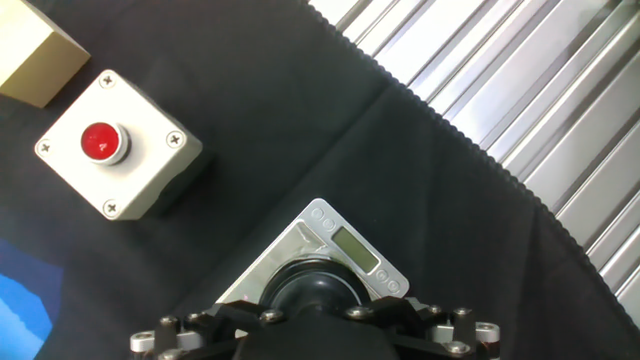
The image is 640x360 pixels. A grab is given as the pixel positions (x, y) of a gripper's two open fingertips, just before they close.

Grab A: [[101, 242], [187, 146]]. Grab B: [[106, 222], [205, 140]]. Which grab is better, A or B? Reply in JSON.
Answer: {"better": "B", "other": "finger_hits_object"}

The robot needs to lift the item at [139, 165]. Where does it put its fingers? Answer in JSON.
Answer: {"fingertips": [[71, 191], [164, 99]]}

